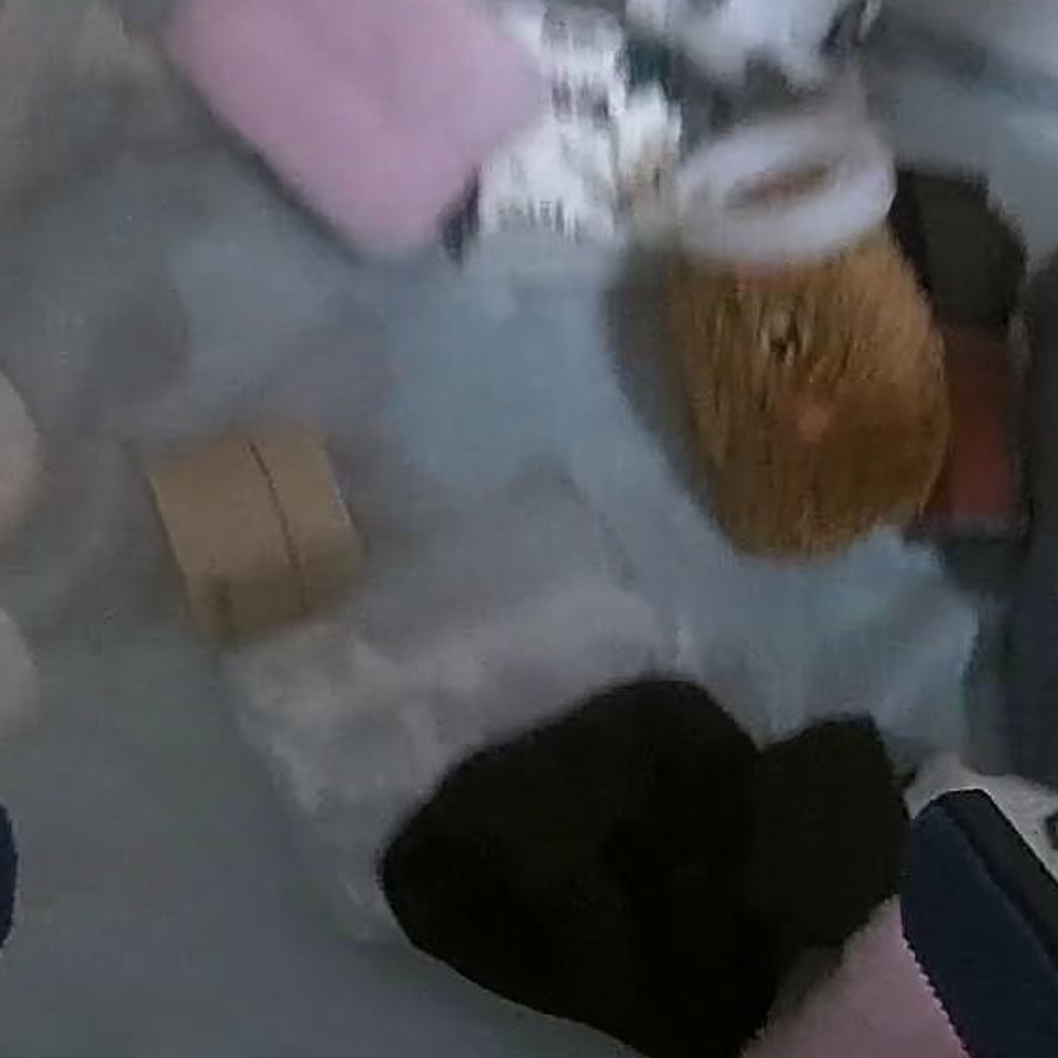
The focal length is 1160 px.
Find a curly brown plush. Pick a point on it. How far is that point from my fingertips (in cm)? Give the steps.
Where the fingertips would meet: at (457, 855), depth: about 13.1 cm
Curly brown plush: at (814, 368), depth: about 21.7 cm
Ahead = object depth - fingertip depth = 21.7 - 13.1 = 8.6 cm
Right of the fingertips: about 6.9 cm
Down from the fingertips: about -7.1 cm
Straight-line distance = sqrt(ahead^2 + right^2 + down^2) = sqrt(8.6^2 + 6.9^2 + (-7.1)^2) = 13.1 cm
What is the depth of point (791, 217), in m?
0.22
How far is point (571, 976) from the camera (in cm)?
17.9
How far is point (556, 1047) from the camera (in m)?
0.20
